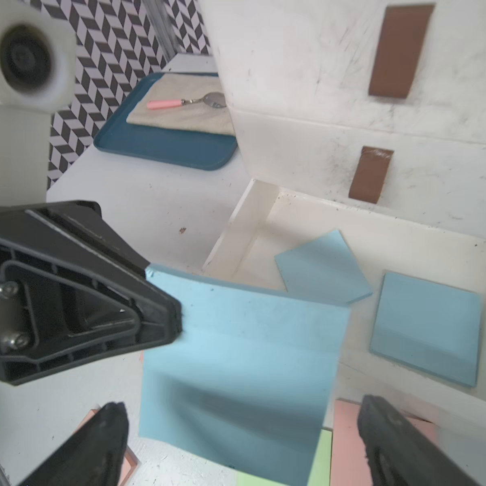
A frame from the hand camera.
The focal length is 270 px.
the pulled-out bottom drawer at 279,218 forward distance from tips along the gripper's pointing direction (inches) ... 10.2
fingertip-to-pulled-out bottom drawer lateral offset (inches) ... right by 2.7
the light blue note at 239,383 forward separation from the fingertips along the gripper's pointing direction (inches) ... 0.6
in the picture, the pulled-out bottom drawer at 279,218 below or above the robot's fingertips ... above
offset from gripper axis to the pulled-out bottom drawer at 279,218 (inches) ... right by 2.7, down by 1.1
